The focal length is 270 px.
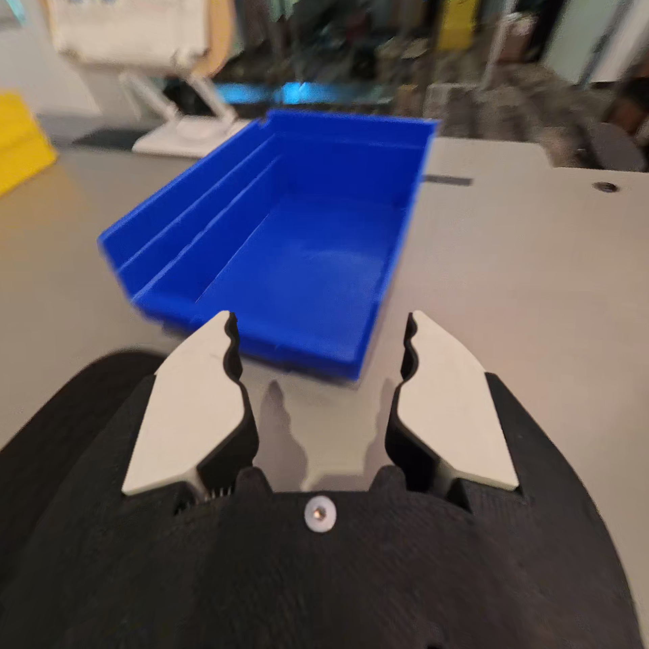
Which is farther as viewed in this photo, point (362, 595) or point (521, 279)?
point (521, 279)

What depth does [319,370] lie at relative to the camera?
24.1 centimetres

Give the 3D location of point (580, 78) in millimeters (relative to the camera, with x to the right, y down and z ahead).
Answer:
(2596, -2490, 2761)

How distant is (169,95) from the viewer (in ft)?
10.772

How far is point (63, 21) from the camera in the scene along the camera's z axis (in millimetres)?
426

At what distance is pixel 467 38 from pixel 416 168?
5.819 metres

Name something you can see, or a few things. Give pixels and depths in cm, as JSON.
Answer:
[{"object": "blue plastic bin", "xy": [302, 253], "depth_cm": 33.5}]

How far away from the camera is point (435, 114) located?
2.562 metres

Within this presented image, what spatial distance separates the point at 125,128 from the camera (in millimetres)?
628

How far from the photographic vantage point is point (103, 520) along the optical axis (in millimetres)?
53

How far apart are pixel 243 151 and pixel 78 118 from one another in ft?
2.348

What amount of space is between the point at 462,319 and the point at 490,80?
4.324 metres

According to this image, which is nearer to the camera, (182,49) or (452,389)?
(452,389)

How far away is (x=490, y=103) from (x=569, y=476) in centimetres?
371.3

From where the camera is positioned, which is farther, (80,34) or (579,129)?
(579,129)

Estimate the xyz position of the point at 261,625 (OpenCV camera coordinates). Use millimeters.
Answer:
(-9, 42, 38)

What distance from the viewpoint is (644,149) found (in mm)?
1187

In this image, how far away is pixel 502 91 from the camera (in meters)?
2.824
